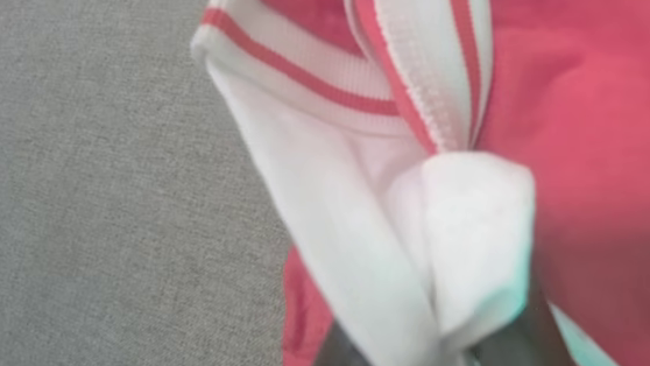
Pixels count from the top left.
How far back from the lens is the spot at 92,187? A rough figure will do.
22 cm.
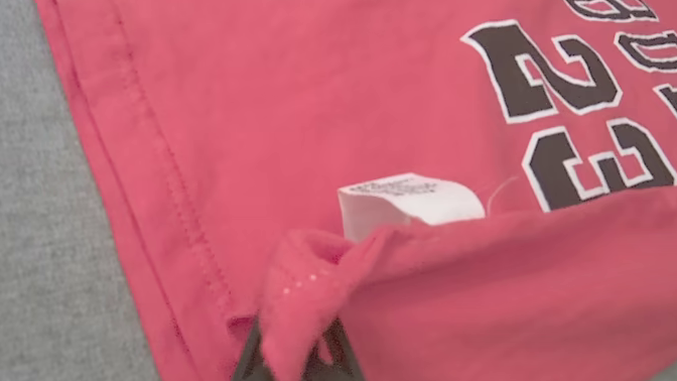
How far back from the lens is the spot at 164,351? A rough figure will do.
12 cm.
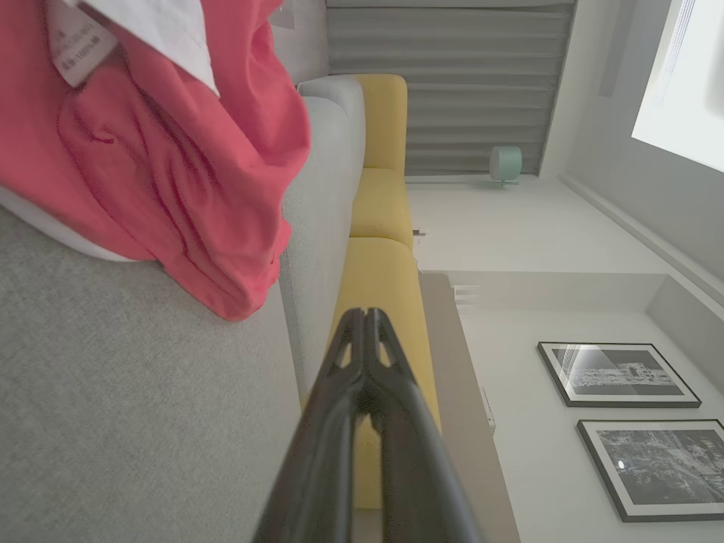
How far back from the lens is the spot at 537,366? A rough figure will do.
188 cm.
